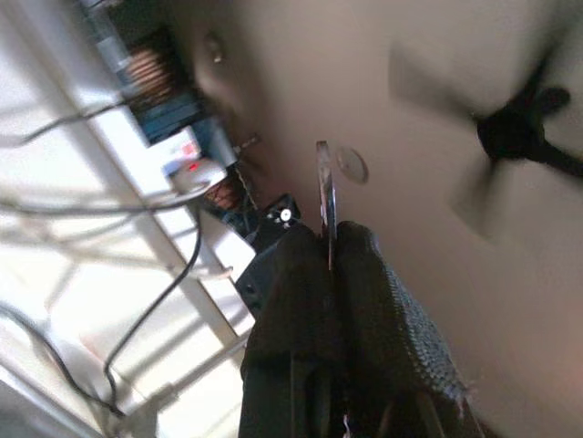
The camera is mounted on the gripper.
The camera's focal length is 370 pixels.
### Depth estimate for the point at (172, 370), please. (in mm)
584

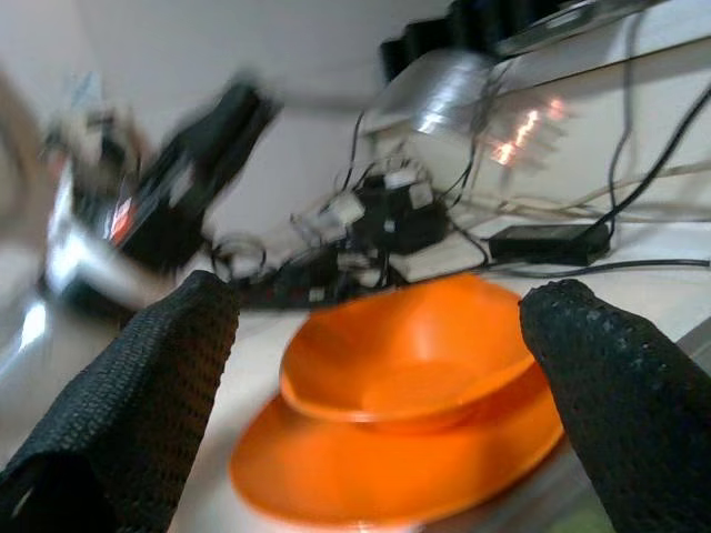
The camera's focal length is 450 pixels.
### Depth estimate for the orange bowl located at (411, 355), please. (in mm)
376

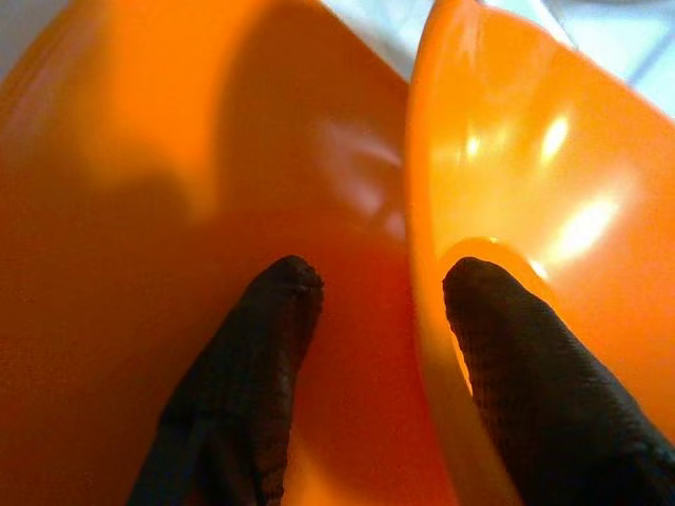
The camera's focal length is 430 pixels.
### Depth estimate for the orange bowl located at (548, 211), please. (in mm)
162

